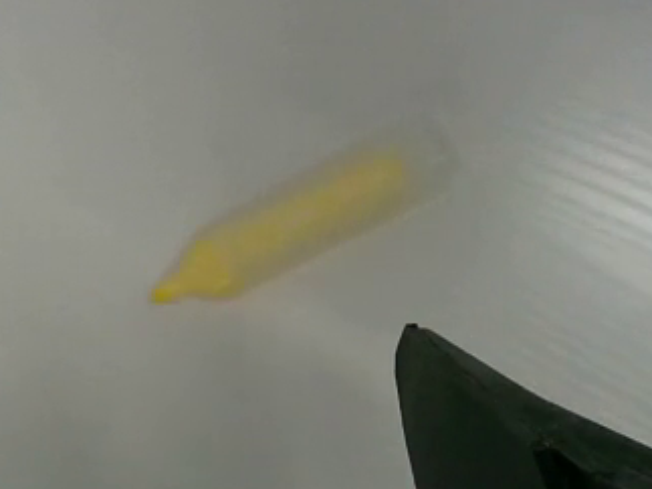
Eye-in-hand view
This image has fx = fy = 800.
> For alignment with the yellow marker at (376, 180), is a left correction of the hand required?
No.
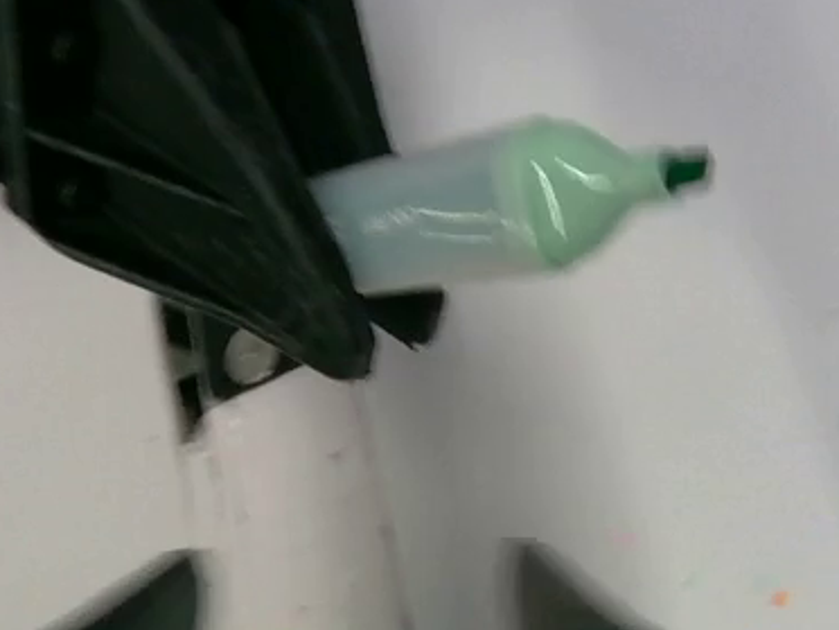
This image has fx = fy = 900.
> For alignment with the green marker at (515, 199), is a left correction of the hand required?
No.
